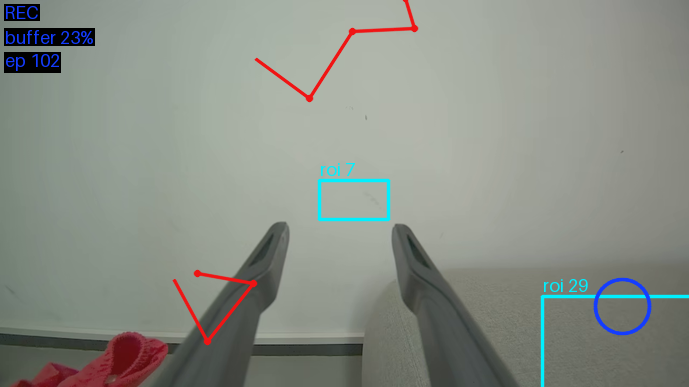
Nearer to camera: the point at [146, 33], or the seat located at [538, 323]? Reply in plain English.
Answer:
It looks like the seat located at [538, 323] is nearer.
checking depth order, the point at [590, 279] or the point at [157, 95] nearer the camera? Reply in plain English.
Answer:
That would be the point at [590, 279].
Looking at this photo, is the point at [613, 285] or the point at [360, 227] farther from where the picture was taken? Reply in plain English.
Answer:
The point at [360, 227], by depth.
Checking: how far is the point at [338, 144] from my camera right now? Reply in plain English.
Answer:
The depth is 51.7 centimetres.
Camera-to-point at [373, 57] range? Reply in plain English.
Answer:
Approximately 46.6 centimetres.
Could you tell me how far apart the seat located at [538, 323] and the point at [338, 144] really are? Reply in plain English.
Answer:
That's roughly 42.4 centimetres.
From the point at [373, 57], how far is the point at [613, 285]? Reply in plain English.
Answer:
The distance is about 53.2 centimetres.
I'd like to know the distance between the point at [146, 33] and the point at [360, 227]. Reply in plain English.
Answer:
Around 54.1 centimetres.
